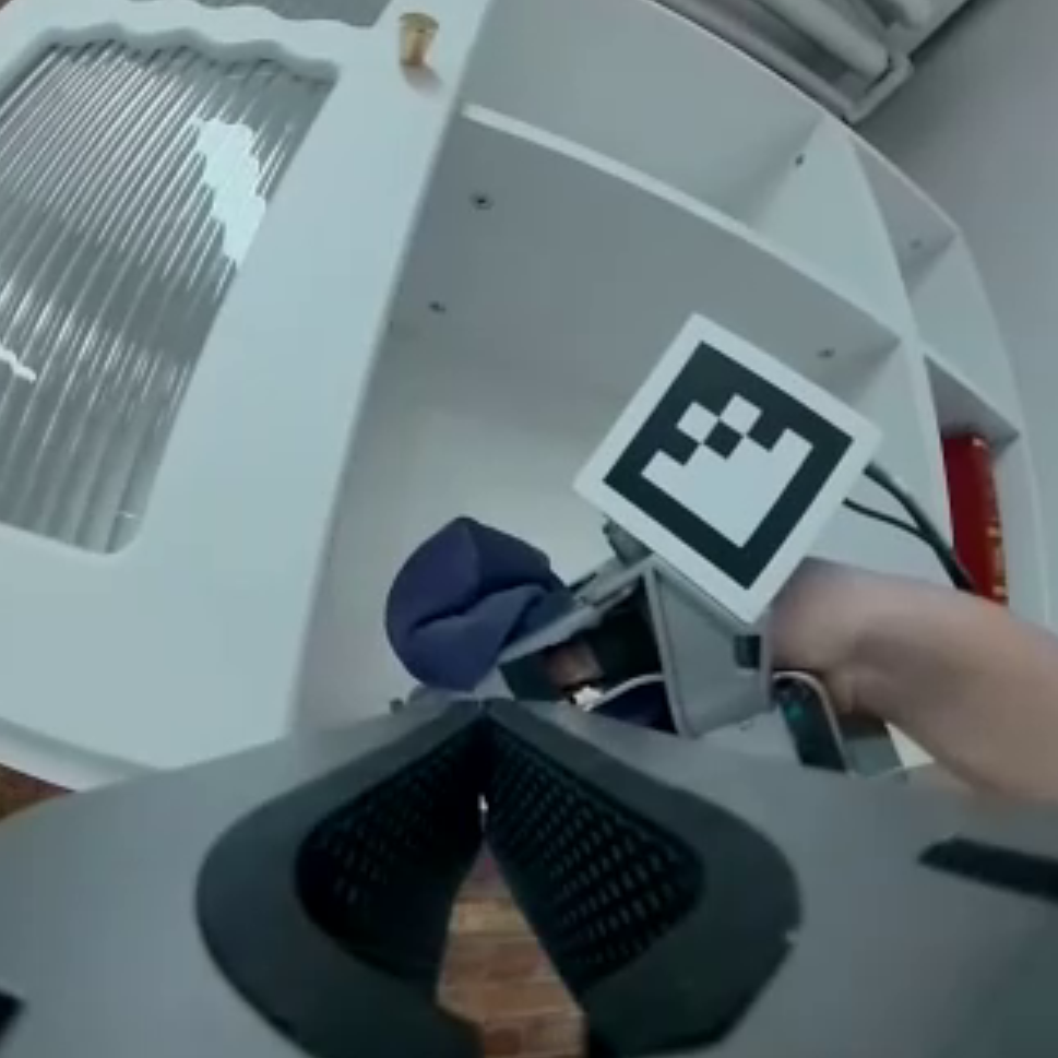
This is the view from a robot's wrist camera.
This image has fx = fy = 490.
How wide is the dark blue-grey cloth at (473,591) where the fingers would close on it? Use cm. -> roughly 6.9 cm
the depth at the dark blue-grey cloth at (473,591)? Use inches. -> roughly 7.1 in
